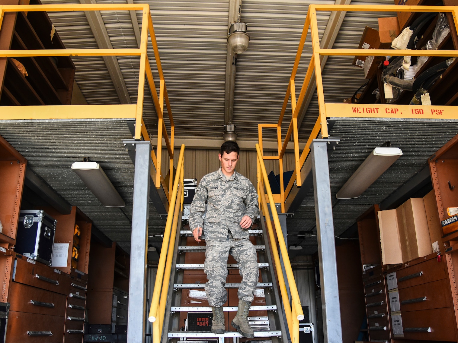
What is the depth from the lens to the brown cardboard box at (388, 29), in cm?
503.5
